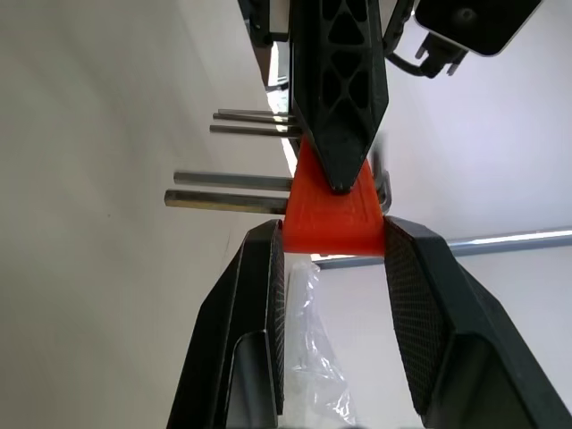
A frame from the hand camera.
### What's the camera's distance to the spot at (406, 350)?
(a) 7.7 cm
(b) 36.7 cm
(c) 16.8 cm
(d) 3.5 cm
a

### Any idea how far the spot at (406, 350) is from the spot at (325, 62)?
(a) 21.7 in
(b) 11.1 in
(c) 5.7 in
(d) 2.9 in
d

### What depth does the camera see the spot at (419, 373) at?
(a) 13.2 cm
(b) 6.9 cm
b

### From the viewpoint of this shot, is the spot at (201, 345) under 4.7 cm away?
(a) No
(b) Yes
a

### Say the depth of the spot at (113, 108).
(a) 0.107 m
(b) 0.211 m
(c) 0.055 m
b

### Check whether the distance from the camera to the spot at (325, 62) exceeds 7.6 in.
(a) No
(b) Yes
a

